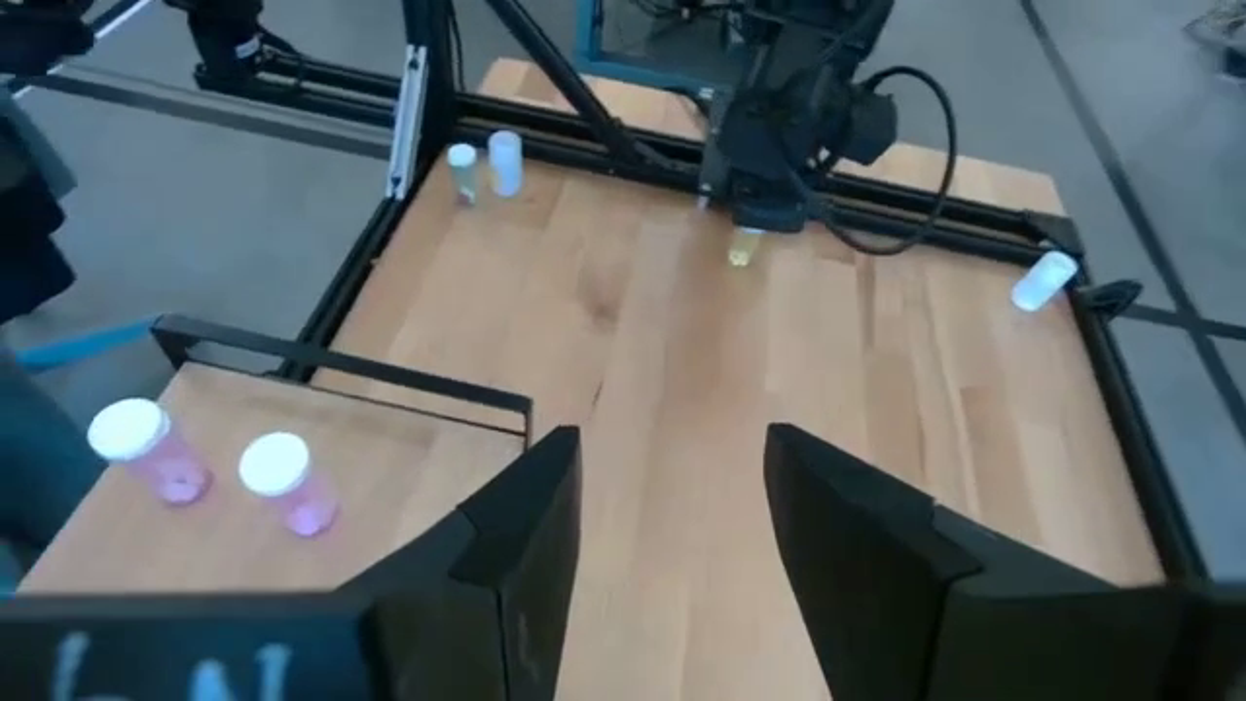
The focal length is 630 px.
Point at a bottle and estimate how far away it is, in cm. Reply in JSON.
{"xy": [137, 439], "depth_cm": 26.0}
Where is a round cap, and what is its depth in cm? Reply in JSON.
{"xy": [275, 464], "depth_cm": 26.1}
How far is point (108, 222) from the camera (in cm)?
162.6
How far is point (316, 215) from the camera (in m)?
1.730
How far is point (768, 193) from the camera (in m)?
0.479
